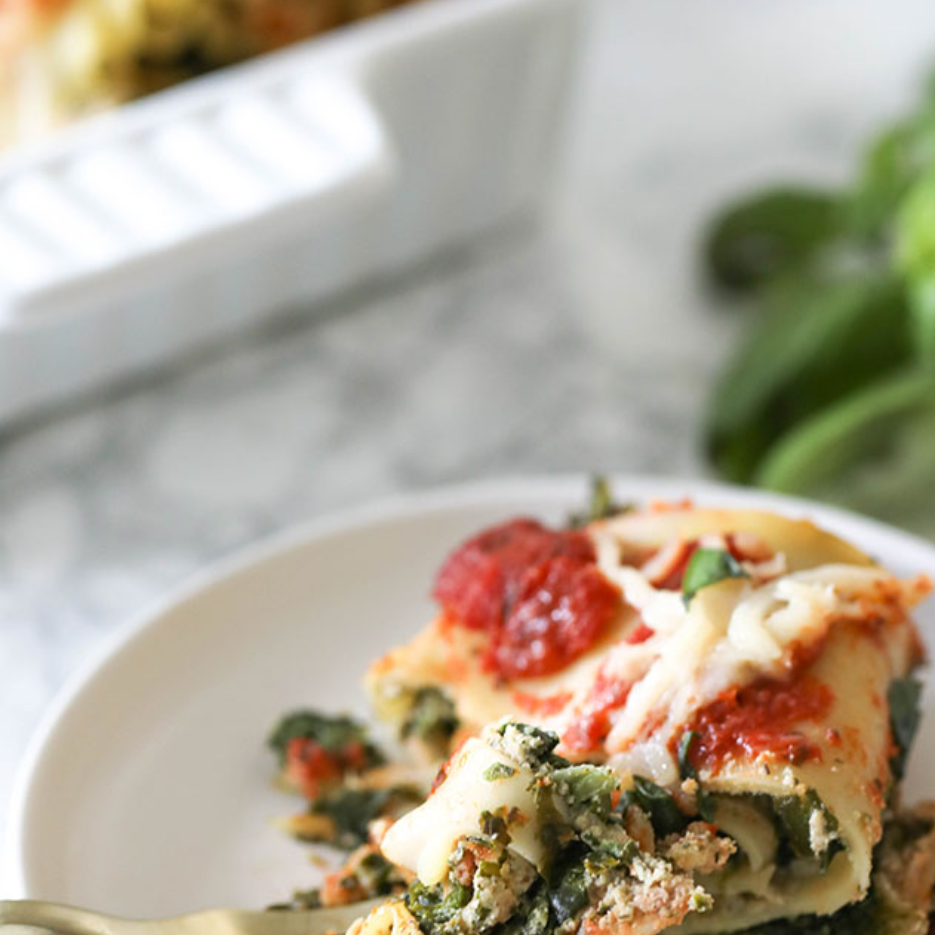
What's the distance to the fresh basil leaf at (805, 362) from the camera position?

0.451 m, roughly.

